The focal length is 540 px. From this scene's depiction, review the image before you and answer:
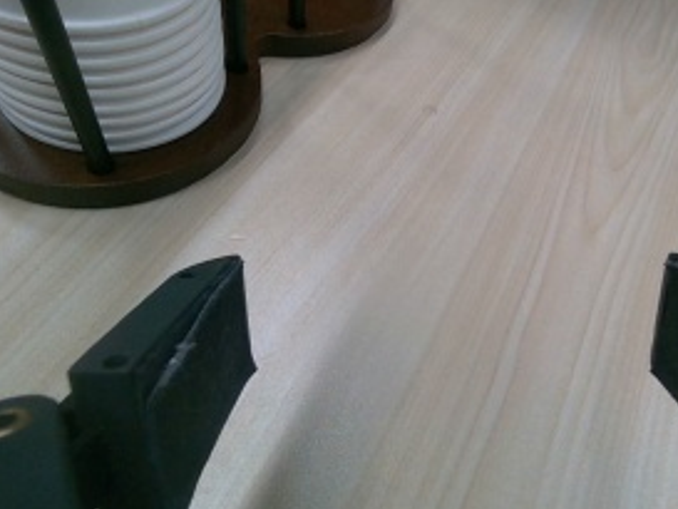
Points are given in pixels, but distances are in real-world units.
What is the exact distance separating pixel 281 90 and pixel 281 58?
2.0cm

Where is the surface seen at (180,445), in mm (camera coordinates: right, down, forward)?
(-21, 25, 74)

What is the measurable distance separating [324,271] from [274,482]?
2.55 inches

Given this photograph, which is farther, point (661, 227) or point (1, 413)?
point (661, 227)

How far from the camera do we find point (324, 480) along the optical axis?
142mm

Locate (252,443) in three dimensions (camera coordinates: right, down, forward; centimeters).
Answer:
(-2.2, 5.0, 14.5)

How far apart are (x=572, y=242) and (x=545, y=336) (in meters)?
0.044

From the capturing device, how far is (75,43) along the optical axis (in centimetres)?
14.5

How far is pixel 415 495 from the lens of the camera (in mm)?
141

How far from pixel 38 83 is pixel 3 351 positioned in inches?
2.89

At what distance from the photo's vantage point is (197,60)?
0.565 feet

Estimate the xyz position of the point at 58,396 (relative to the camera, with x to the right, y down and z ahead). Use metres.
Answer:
(-0.072, 0.036, 0.147)

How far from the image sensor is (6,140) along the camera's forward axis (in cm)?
17.9

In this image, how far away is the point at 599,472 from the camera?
0.148 meters

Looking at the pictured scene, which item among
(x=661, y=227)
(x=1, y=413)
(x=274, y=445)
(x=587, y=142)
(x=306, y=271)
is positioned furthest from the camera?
(x=587, y=142)

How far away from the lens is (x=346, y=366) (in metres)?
0.159

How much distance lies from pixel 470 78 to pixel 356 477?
0.177m

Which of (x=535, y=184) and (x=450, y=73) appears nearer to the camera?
(x=535, y=184)

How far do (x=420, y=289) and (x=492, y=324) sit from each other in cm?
2.6

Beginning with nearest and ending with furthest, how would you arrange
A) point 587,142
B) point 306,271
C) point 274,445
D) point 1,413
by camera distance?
point 1,413
point 274,445
point 306,271
point 587,142

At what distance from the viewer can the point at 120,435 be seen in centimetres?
6.7

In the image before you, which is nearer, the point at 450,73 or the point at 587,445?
the point at 587,445

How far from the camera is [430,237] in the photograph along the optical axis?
0.188 metres
